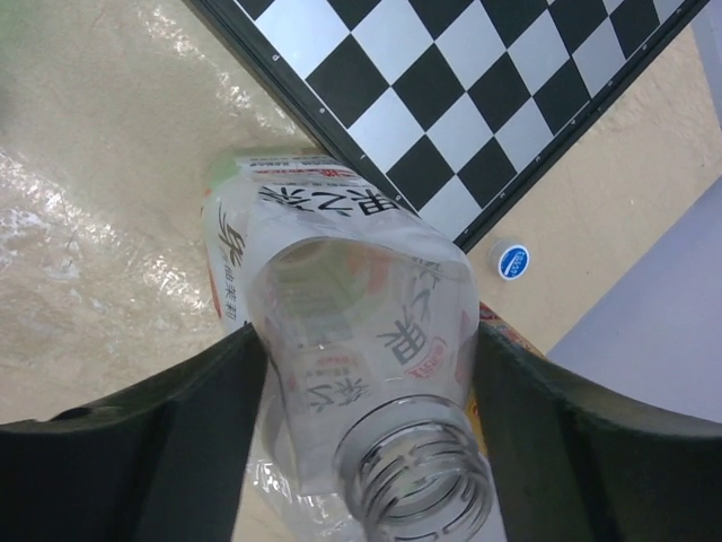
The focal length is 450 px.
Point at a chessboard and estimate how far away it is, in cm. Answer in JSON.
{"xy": [449, 101], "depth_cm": 26.7}
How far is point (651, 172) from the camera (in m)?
0.38
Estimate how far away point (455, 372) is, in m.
0.13
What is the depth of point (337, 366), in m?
0.12
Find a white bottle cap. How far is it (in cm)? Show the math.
Position in the image: (510, 259)
Endpoints: (494, 246), (524, 271)
Size in the image = √((524 - 494)² + (271 - 246)²) = 39 px
Real size ≈ 3.2 cm
Distance = focal length × real size / size in the image = 450 × 3.2 / 39 = 36.9 cm
